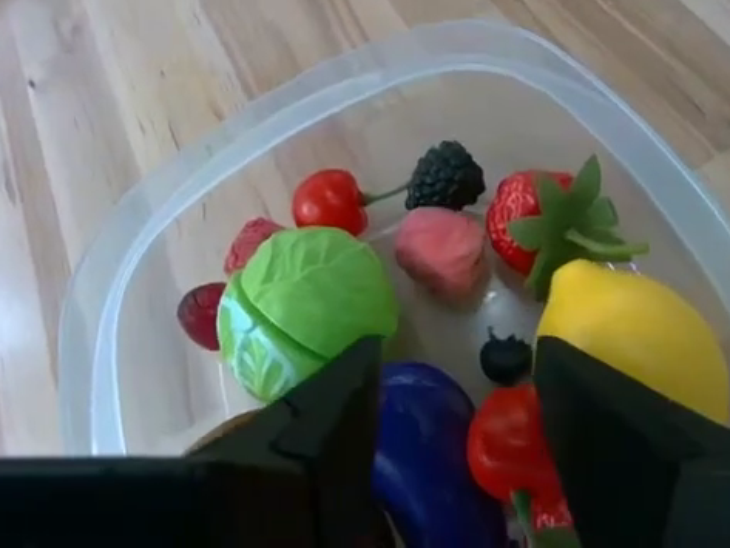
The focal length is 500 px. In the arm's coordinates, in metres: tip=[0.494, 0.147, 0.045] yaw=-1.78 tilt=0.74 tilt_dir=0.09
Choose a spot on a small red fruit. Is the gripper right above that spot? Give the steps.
Small red fruit: at (508, 440)
Spot straight below the gripper: (495, 385)
Offset right in the image ~ 0.006 m
Offset up in the image ~ -0.016 m
Image right, in the arm's axes = (cos(yaw), sin(yaw)) = (cos(-1.78), sin(-1.78)) = (-0.208, -0.978)
Image up, in the arm's axes = (-sin(yaw), cos(yaw)) = (0.978, -0.208)
Move = offset right * image right + offset up * image up = 0.006 * (-0.208, -0.978) + (-0.016) * (0.978, -0.208) = (-0.017, -0.003) m
Target = tip + move = (0.494, 0.147) + (-0.017, -0.003) = (0.477, 0.144) m
Length of the move = sqrt((-0.017)**2 + (-0.003)**2) = 0.017 m
Lined up (within 0.02 m)? 0.017 < 0.02, so yes
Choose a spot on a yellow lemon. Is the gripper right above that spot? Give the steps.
Yellow lemon: at (635, 340)
Spot straight below the gripper: (495, 385)
Offset right in the image ~ 0.035 m
Offset up in the image ~ 0.004 m
Image right, in the arm's axes = (cos(yaw), sin(yaw)) = (cos(-1.78), sin(-1.78)) = (-0.208, -0.978)
Image up, in the arm's axes = (-sin(yaw), cos(yaw)) = (0.978, -0.208)
Move = offset right * image right + offset up * image up = 0.035 * (-0.208, -0.978) + 0.004 * (0.978, -0.208) = (-0.003, -0.035) m
Target = tip + move = (0.494, 0.147) + (-0.003, -0.035) = (0.491, 0.112) m
Length of the move = sqrt((-0.003)**2 + (-0.035)**2) = 0.035 m
Lined up (within 0.02 m)? 0.035 >= 0.02, so no
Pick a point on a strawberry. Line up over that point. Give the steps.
Strawberry: at (533, 221)
Spot straight below the gripper: (495, 385)
Offset right in the image ~ 0.015 m
Offset up in the image ~ 0.038 m
Image right, in the arm's axes = (cos(yaw), sin(yaw)) = (cos(-1.78), sin(-1.78)) = (-0.208, -0.978)
Image up, in the arm's axes = (-sin(yaw), cos(yaw)) = (0.978, -0.208)
Move = offset right * image right + offset up * image up = 0.015 * (-0.208, -0.978) + 0.038 * (0.978, -0.208) = (0.034, -0.023) m
Target = tip + move = (0.494, 0.147) + (0.034, -0.023) = (0.528, 0.124) m
Length of the move = sqrt(0.034**2 + (-0.023)**2) = 0.041 m
Lined up before moving (within 0.02 m)? 0.041 >= 0.02, so no
